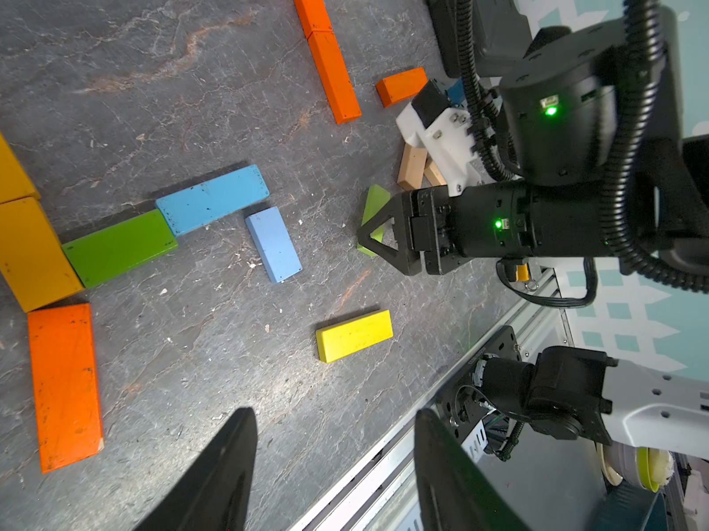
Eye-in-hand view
**Question:** how far away is the spot at (447, 144) from the camera in this shot
(a) 257 millimetres
(b) 144 millimetres
**Answer:** a

**Question:** ok so the spot at (87, 270) and the spot at (388, 165), which one is further away from the camera in this shot
(a) the spot at (87, 270)
(b) the spot at (388, 165)
**Answer:** b

**Question:** Relative to the camera, is the spot at (442, 372) nearer than the spot at (307, 492)?
(a) Yes
(b) No
**Answer:** b

**Question:** Pick the farther one: the spot at (580, 22) or the spot at (221, 385).
(a) the spot at (221, 385)
(b) the spot at (580, 22)
**Answer:** b

**Question:** Estimate how far the spot at (580, 22) lies from the spot at (447, 144) in the physical scene.
(a) 808 millimetres
(b) 439 millimetres
**Answer:** b

